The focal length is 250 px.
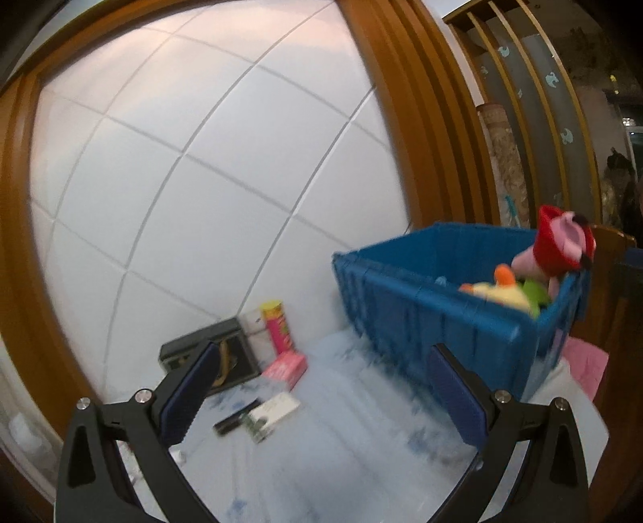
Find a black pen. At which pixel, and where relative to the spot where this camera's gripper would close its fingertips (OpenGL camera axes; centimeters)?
(233, 419), offset (-21.5, -32.8, -37.5)

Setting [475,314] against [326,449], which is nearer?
[475,314]

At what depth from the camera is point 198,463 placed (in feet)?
1.265

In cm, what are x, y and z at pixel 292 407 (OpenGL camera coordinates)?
(-6.5, -31.5, -51.0)

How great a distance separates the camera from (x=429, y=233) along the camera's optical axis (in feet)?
2.559

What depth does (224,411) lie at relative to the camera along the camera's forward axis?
567 millimetres

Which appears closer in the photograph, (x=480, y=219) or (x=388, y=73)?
(x=388, y=73)

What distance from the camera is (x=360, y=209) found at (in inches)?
33.59

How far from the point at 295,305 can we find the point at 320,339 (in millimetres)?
152

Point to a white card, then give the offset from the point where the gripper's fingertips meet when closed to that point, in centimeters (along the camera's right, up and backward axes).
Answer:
(273, 410), offset (-10.9, -29.0, -37.6)

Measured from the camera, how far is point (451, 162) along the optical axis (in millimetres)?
767

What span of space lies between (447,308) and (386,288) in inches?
5.72

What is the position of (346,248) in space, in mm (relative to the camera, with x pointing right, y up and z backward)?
(89, 84, -861)

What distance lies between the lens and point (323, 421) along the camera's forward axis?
485 mm

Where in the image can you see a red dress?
(559,246)

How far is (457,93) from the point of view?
0.747m

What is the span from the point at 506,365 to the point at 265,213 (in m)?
0.732

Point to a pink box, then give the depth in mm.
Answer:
(285, 368), 634 mm

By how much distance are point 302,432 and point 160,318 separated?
58.4 centimetres

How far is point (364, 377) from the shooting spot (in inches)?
23.63

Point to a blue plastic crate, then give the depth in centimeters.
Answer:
[438,306], 30.5 centimeters
